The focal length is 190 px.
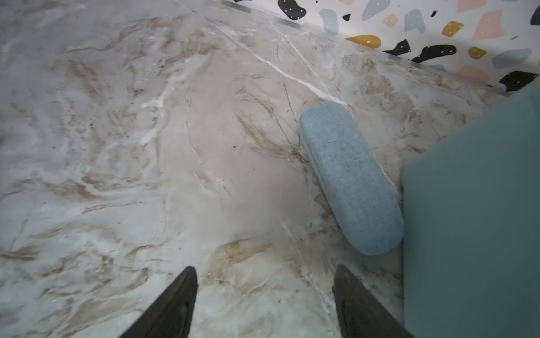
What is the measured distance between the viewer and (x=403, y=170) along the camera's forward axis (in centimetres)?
22.8

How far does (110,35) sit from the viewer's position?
25.8 centimetres

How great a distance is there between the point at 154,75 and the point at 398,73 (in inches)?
13.93

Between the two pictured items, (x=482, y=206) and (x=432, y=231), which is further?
(x=432, y=231)

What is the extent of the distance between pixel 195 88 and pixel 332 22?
0.841ft

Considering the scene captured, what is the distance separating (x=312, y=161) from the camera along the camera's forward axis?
0.211 m

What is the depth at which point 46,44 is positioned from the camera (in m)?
0.242

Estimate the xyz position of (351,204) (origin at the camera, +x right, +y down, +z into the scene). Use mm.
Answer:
(80, 32, 178)

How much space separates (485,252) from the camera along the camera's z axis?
11.6cm

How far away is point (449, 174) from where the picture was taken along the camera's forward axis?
0.157 m

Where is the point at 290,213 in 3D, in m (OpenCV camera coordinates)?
(0.026, 0.046, 0.204)

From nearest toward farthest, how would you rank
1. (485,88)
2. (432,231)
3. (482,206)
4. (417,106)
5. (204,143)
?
(482,206), (432,231), (204,143), (417,106), (485,88)

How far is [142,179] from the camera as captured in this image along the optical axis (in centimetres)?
20.0

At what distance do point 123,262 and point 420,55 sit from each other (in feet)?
1.630

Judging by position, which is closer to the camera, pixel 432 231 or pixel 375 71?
pixel 432 231

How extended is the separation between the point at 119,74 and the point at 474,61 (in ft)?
1.747

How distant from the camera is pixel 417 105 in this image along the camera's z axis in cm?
27.4

